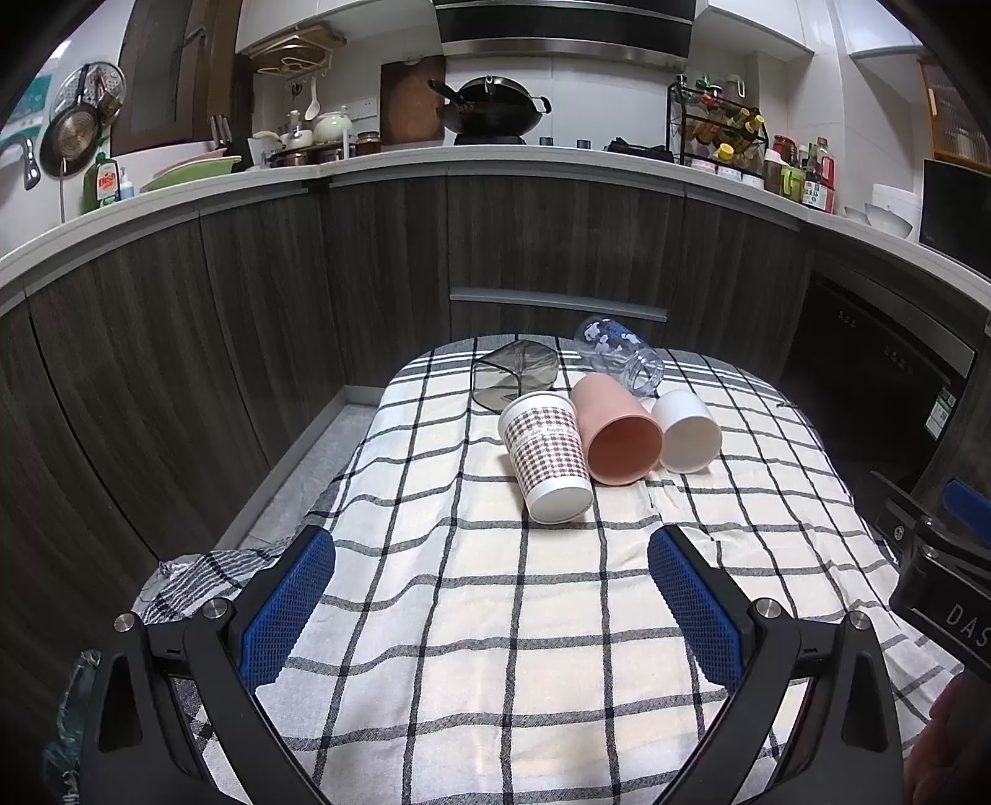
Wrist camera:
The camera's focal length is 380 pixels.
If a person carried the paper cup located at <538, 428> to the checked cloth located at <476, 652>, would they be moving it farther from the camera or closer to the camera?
closer

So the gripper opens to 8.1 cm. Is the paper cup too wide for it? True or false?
false

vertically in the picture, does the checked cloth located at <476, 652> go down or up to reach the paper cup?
up

